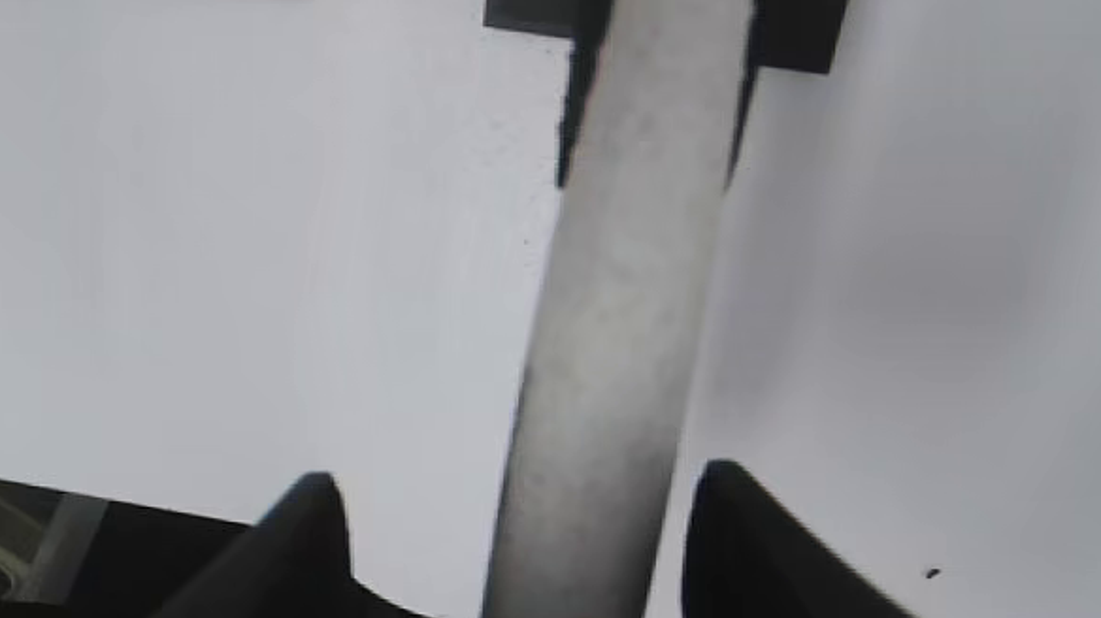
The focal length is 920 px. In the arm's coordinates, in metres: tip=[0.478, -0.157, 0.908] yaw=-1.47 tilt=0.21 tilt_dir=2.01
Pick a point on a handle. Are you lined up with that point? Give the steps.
Handle: at (623, 364)
Where the gripper would land: (518, 541)
Offset right in the picture ≈ 0.013 m
Offset up in the picture ≈ 0.038 m
Picture right, in the arm's axes = (cos(yaw), sin(yaw)) = (cos(-1.47), sin(-1.47)) = (0.101, -0.995)
Picture up, in the arm's axes = (-sin(yaw), cos(yaw)) = (0.995, 0.101)
Move = offset right × picture right + offset up × picture up = 0.013 × (0.101, -0.995) + 0.038 × (0.995, 0.101) = (0.039, -0.009) m
New position = tip + move = (0.478, -0.157) + (0.039, -0.009) = (0.517, -0.166) m
Distance to move = √(0.039² + (-0.009)²) = 0.040 m
Lined up (within 0.02 m)? 0.040 ≥ 0.02, so no
